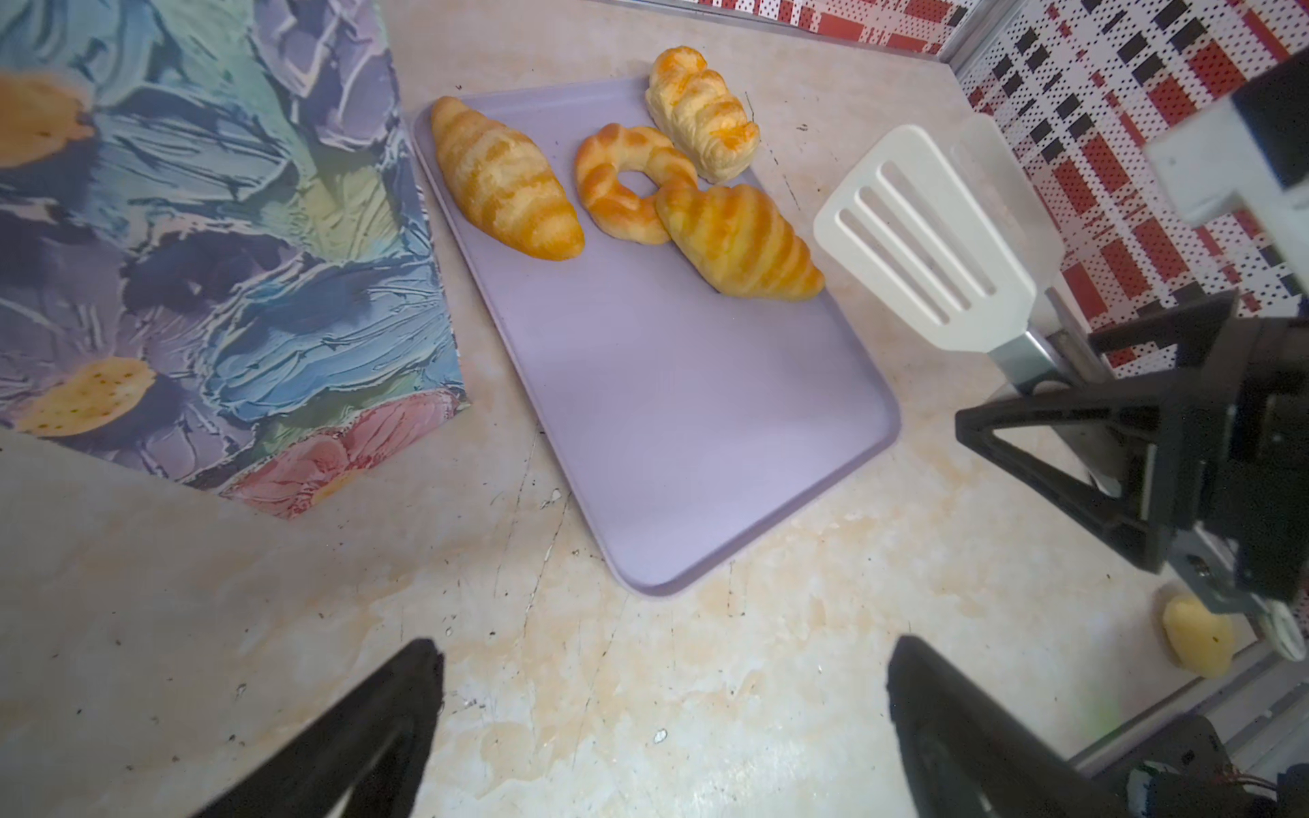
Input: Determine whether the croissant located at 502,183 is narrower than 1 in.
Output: Nope.
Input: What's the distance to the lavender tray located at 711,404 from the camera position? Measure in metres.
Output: Around 0.339 m.
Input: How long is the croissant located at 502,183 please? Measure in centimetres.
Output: Around 12.7 cm.
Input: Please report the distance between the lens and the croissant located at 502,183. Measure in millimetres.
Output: Around 305 mm.
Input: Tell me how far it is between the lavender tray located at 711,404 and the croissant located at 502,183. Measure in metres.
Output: Around 0.201 m.
